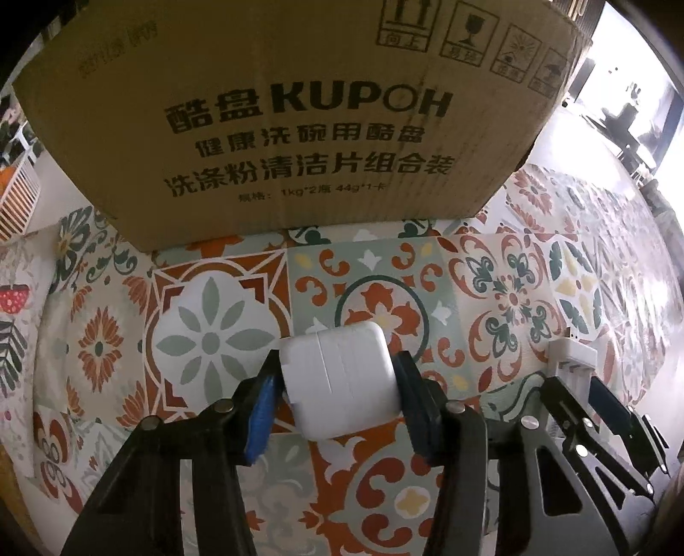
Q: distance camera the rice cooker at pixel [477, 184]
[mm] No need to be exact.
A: Not in this picture.
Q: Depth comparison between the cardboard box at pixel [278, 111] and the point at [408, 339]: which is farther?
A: The point at [408, 339].
